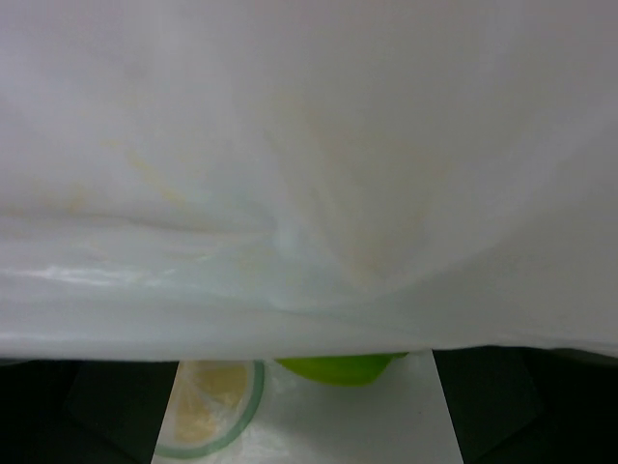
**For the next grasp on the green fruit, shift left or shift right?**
Easy: right.

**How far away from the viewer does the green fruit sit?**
Looks like 15.7 centimetres.

